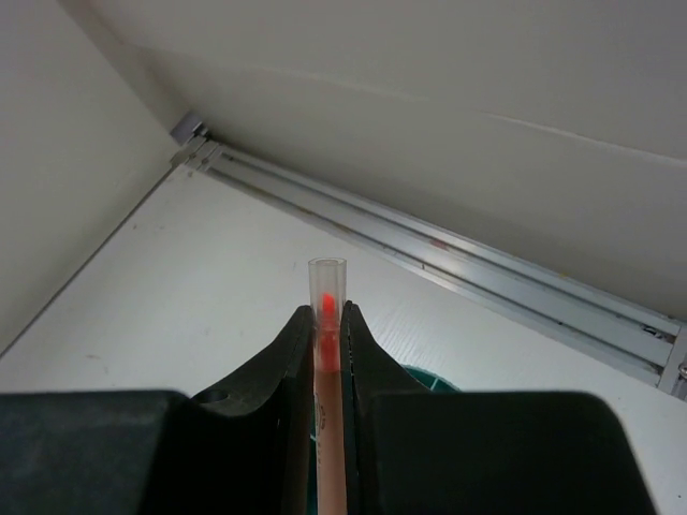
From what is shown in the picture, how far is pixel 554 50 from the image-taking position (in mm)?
237

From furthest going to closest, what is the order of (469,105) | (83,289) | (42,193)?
(83,289)
(42,193)
(469,105)

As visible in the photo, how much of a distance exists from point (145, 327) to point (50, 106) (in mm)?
271

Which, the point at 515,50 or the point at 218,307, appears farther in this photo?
the point at 218,307

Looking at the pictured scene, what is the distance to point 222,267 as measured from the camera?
0.49m

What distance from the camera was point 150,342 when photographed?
1.521 ft

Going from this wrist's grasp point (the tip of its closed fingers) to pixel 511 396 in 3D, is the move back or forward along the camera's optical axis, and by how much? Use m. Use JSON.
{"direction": "back", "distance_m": 0.116}

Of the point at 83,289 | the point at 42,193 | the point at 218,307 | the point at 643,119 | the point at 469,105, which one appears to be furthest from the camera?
the point at 83,289

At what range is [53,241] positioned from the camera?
1.740 ft

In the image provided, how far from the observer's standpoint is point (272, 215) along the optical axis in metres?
0.51

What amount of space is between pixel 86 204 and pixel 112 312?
154 millimetres

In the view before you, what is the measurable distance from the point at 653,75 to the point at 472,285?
236 mm

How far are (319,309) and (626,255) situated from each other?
300mm

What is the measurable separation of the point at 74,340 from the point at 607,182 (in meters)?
0.56

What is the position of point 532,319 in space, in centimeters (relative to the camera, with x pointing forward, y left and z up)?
(38.5, -17.1, -5.3)

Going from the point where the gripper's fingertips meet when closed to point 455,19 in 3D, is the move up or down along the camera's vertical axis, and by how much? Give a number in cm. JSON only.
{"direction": "up", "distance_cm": 16.5}

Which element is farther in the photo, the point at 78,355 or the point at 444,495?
the point at 78,355

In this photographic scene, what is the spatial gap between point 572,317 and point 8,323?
64.3 cm

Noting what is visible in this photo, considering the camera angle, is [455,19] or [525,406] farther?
[455,19]

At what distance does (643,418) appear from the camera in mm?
308

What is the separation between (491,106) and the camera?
0.29 meters

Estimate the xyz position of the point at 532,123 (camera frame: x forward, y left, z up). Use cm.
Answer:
(28.7, -12.8, 9.3)

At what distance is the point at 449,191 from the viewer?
407 mm

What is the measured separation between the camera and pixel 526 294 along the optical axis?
15.62 inches

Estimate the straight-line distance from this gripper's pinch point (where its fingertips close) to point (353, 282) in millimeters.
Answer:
284

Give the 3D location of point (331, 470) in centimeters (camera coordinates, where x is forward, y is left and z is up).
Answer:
(12.9, 0.4, -6.4)

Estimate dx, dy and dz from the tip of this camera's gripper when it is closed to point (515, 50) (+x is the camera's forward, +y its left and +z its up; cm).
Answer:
(10.1, -10.7, 14.4)
